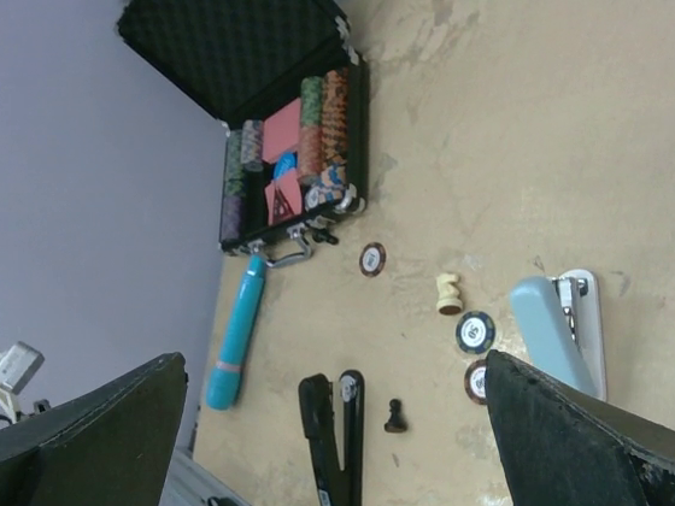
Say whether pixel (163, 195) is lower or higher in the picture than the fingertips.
higher

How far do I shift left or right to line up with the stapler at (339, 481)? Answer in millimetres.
5 mm to the right

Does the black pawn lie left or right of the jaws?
right

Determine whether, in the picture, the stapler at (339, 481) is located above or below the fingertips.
below

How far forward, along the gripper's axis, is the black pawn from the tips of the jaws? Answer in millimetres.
around 176 mm

